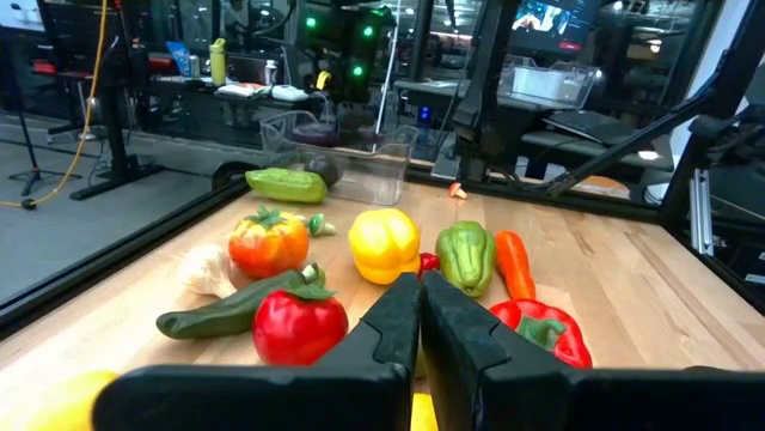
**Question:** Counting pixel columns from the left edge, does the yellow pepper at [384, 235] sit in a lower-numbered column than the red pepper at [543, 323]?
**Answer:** Yes

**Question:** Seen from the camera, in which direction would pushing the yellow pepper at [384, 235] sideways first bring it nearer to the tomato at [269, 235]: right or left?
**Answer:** Left

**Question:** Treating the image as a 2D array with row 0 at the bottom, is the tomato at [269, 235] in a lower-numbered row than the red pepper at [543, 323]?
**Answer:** No

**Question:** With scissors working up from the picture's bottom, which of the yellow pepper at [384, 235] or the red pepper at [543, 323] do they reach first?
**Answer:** The red pepper

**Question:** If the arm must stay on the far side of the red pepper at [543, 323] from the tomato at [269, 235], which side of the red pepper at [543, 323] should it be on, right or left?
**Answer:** Right

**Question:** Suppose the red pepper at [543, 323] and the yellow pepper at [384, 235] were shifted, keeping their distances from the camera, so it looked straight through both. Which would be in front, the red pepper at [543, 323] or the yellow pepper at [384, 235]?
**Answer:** The red pepper

